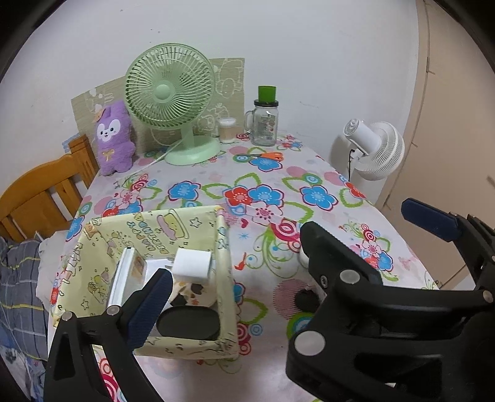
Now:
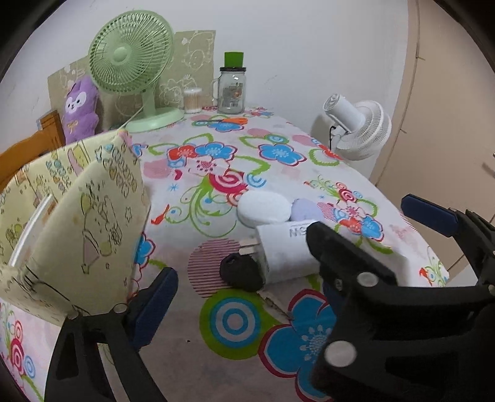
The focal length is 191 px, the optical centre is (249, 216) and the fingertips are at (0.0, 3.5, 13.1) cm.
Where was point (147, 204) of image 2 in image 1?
[230, 254]
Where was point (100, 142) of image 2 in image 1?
[196, 214]
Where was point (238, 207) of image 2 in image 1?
[298, 253]
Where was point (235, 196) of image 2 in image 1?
[293, 243]
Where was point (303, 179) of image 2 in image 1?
[338, 223]
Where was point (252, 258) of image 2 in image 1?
[313, 292]
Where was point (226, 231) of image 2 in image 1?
[293, 273]
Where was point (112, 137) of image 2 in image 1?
[209, 212]
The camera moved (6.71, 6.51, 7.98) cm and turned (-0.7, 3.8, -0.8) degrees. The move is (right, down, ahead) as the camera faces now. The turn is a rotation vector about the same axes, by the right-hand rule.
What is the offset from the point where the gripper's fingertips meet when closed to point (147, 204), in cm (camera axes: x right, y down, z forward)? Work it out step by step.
In image 1: (230, 254)
Lens distortion: too large to triangulate
Depth by eye ≈ 19.2 cm
Right of the camera ≈ -11.4 cm
Down from the camera ≈ -1.3 cm
From the fingertips = (right, down, depth) − fingertips = (-11.4, -1.3, 19.2) − (0.0, 3.5, 13.1) = (-11.4, -4.8, 6.1) cm
Between the fingers? no
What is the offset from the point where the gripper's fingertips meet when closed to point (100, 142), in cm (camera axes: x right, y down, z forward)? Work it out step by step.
In image 1: (196, 214)
Lens distortion: too large to triangulate
Depth by eye ≈ 13.1 cm
Right of the camera ≈ -14.3 cm
Down from the camera ≈ -7.1 cm
From the fingertips = (right, down, depth) − fingertips = (-14.3, -7.1, 13.1) − (0.0, 3.5, 13.1) = (-14.3, -10.6, 0.0) cm
Between the fingers? no
